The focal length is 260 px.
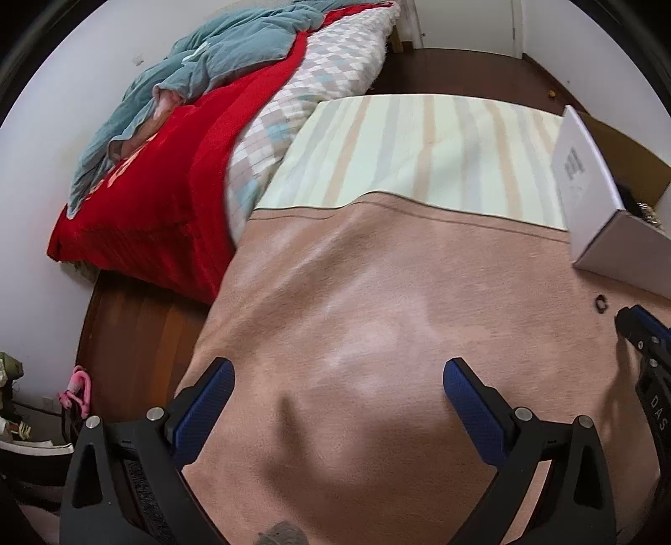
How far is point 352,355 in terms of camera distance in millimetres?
153

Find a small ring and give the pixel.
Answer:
(602, 304)

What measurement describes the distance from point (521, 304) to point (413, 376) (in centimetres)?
8.5

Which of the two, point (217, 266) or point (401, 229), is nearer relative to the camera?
point (401, 229)

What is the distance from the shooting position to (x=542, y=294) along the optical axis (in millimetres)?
132

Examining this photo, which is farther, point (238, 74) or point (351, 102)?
point (238, 74)

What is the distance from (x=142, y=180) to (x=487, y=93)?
149.0 cm

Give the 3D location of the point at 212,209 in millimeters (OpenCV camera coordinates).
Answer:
(-134, -80, 244)

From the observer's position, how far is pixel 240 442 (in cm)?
14.6

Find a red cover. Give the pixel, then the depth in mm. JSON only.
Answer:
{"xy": [159, 180], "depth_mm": 252}

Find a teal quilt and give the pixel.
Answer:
(218, 54)

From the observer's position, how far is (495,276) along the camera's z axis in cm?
14.7

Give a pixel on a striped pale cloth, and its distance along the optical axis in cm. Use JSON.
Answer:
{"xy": [419, 151], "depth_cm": 21.0}

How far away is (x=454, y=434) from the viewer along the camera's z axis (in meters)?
0.118

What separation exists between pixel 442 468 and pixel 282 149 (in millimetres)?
320

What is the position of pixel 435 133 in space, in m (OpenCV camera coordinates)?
(0.100, -0.154, 0.216)

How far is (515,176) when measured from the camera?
171 mm

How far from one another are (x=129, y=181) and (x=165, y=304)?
0.681 m

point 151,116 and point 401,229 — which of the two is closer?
point 401,229

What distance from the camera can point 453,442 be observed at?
116mm

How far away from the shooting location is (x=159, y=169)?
0.840 feet
